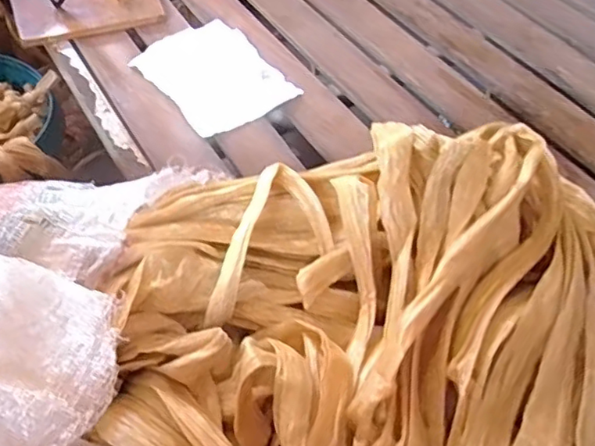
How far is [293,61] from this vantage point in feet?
2.117

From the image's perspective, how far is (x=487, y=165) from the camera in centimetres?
43.3

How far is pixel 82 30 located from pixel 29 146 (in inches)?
5.97

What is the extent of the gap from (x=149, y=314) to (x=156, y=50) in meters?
0.348

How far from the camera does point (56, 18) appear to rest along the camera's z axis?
636 millimetres

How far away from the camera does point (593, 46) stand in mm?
703

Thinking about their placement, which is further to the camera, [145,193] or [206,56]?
[206,56]

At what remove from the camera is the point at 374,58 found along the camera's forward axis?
2.207 ft

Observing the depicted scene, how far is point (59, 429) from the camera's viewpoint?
0.289 meters

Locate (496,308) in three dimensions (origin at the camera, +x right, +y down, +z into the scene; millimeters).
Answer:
(121, 51, 381)

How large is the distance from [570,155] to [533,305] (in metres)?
0.280

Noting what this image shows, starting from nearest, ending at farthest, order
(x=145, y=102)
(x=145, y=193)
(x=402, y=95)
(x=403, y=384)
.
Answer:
(x=403, y=384) → (x=145, y=193) → (x=145, y=102) → (x=402, y=95)

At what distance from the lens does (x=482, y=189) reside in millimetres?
425

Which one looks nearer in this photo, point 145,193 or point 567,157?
point 145,193

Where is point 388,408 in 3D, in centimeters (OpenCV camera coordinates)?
(5.1, 10.7, 35.5)

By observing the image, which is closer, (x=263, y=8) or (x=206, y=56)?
(x=206, y=56)

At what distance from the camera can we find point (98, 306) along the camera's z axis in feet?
1.121

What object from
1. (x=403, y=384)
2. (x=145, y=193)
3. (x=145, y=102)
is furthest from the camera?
(x=145, y=102)

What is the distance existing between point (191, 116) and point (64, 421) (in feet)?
1.140

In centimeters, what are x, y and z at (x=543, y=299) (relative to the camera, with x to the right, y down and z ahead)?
(15.1, 4.6, 38.7)

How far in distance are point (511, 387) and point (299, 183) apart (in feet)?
0.654

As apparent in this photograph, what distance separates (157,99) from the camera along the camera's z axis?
1.927 ft

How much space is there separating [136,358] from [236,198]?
14.3 centimetres
